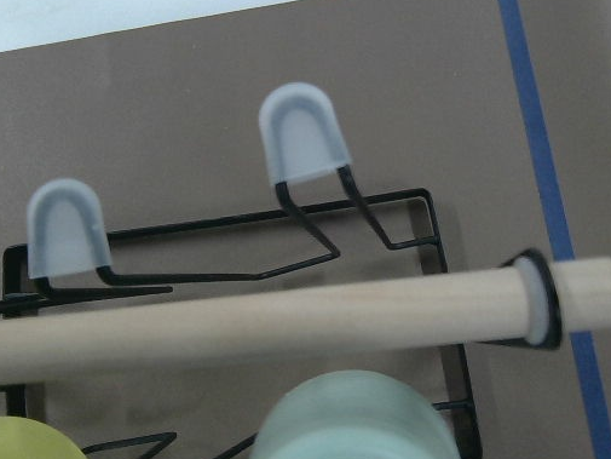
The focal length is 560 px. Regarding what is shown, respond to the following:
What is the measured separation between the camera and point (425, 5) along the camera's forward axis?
0.31 metres

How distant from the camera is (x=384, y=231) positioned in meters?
0.29

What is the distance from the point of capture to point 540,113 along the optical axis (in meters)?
0.29

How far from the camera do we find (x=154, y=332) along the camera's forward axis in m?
0.12

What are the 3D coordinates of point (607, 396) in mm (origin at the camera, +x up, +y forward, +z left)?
(-80, 265, -144)

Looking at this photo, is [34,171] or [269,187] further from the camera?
[34,171]

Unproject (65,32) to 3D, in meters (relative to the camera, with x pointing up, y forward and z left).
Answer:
(0.155, 0.443, 0.188)

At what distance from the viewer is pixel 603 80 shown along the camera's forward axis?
0.961ft

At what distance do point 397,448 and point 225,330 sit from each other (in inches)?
2.22

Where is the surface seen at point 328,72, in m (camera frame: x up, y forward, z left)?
(0.088, 0.315, -0.013)

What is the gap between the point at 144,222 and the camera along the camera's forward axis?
311 millimetres

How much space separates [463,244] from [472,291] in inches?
7.16

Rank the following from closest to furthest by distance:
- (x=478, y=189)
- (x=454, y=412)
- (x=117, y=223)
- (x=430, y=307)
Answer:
(x=430, y=307), (x=454, y=412), (x=478, y=189), (x=117, y=223)

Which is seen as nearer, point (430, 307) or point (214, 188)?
point (430, 307)

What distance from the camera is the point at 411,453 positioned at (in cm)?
13.9

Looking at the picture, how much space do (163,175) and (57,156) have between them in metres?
0.07

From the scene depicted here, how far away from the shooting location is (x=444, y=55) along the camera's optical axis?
30.7cm

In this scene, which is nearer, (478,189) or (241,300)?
(241,300)

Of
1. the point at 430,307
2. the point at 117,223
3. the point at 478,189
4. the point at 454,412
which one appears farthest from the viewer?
the point at 117,223

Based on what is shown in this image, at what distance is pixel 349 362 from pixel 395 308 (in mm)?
177

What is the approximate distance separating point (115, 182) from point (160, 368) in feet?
0.71

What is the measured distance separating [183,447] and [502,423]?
0.16 m

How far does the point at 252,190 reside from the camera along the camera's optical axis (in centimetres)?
30.7
